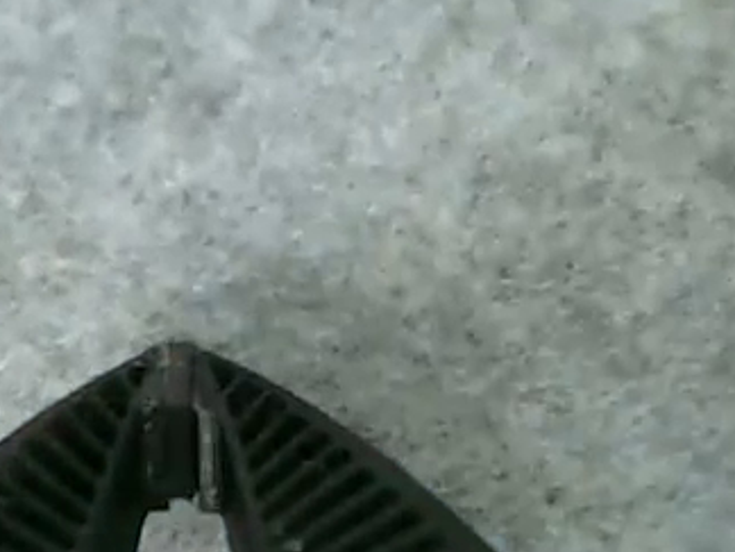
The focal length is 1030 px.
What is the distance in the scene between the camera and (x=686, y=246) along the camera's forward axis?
12.5cm

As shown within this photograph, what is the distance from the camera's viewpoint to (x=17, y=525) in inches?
3.64

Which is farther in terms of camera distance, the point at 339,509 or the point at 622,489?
the point at 622,489

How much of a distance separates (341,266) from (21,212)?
0.04 m

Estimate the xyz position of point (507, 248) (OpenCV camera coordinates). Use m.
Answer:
(0.016, -0.003, 0.121)

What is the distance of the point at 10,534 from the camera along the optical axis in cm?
9.2

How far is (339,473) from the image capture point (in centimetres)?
10.3

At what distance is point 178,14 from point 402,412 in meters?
0.05

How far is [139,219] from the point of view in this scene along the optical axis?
4.42 inches

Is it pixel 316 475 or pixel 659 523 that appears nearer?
pixel 316 475

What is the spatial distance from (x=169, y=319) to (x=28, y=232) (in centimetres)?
1.9

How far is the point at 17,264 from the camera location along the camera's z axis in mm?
111

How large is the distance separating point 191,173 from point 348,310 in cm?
2.4

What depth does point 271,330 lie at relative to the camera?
120 mm

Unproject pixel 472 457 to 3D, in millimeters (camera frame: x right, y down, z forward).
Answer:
(13, 22, 130)

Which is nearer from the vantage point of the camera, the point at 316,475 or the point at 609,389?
the point at 316,475

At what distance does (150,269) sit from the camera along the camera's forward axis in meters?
0.11

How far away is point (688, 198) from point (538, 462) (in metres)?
0.04

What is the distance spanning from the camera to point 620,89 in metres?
0.12

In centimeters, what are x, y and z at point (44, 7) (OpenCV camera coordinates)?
(-3.3, -2.8, 10.3)
